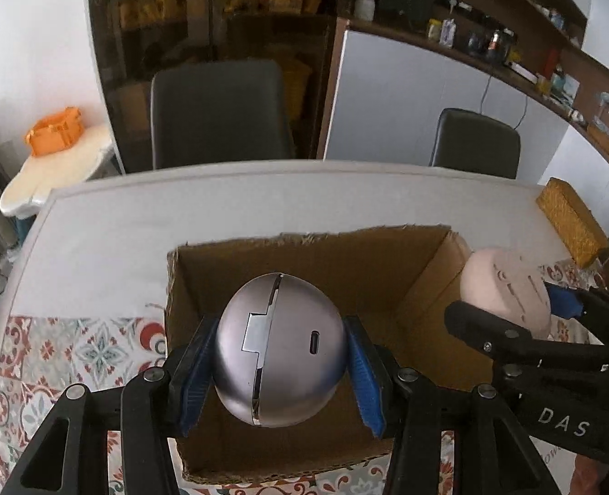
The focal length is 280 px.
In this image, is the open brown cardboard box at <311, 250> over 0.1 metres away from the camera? yes
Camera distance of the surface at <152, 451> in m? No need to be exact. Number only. 0.04
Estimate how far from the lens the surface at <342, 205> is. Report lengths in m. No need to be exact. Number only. 0.45
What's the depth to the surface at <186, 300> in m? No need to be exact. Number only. 0.18
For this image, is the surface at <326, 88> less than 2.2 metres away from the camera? yes
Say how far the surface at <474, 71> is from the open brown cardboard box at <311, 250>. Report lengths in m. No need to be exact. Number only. 1.12
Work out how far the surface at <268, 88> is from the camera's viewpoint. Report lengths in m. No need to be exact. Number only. 0.68
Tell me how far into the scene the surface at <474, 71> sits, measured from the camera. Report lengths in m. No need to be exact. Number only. 0.79
